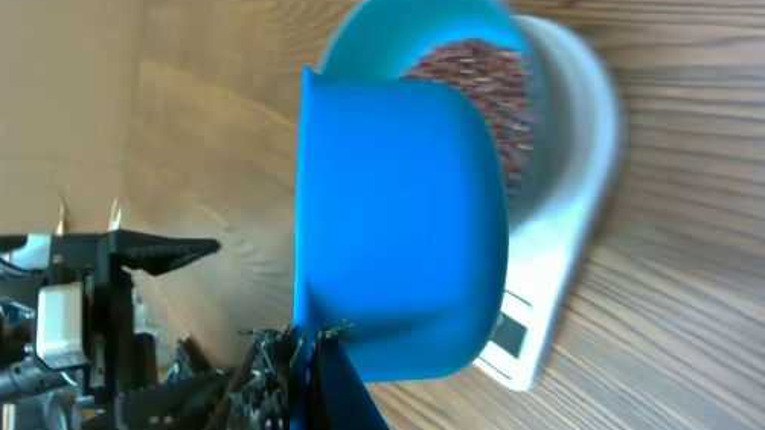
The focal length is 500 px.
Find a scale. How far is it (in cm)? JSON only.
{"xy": [582, 130], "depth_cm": 25.3}
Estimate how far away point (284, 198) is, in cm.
54.2
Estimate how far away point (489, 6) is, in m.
0.239
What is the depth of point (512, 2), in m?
0.328
